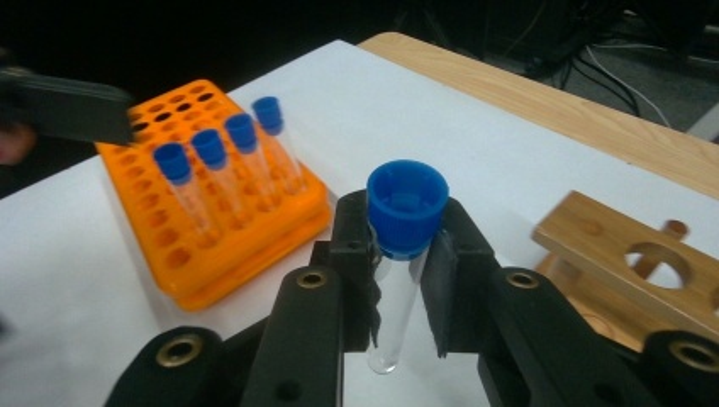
<question>From the blue cap at (170, 158), is the orange rack at (199, 272) down or up in the frame?</question>
<answer>Down.</answer>
<question>If the blue cap at (170, 158) marks the destination, how far should the blue-capped test tube at (265, 105) travel left/right, up/down and forward/back as the camera sees it?</question>
<answer>Left: 4.0 centimetres / down: 3.5 centimetres / back: 3.1 centimetres.</answer>
